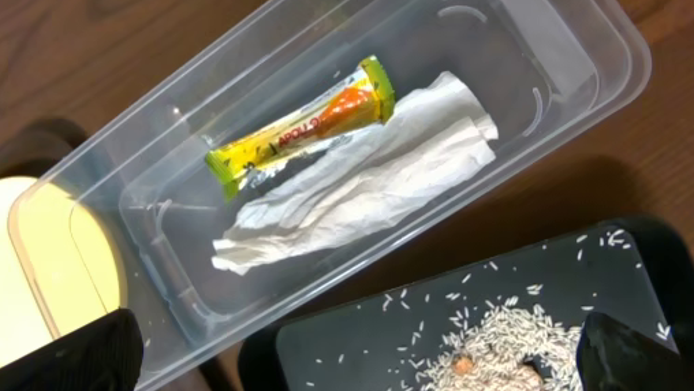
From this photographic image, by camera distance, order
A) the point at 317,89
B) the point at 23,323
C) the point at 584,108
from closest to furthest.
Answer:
the point at 584,108 → the point at 317,89 → the point at 23,323

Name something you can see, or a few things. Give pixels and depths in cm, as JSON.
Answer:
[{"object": "foil sachet", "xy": [303, 129], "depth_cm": 29.2}]

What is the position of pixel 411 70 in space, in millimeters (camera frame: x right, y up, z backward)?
(44, 85, -300)

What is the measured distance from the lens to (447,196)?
281mm

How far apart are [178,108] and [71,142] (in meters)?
0.142

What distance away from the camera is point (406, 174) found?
273 millimetres

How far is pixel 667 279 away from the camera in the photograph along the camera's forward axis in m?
0.260

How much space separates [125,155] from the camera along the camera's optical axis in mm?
286

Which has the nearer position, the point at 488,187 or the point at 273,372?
the point at 488,187

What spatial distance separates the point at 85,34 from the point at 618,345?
1.394ft

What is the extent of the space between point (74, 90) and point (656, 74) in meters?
0.433

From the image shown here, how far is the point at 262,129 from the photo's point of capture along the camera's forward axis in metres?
0.297

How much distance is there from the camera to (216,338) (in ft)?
1.079

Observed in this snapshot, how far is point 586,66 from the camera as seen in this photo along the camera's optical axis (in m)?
0.219

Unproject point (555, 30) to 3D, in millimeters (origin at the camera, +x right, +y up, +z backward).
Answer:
(110, 87, -228)

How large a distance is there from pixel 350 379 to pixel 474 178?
0.535 ft

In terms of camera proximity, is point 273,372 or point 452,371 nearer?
point 452,371

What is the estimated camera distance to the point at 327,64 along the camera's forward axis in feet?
1.021
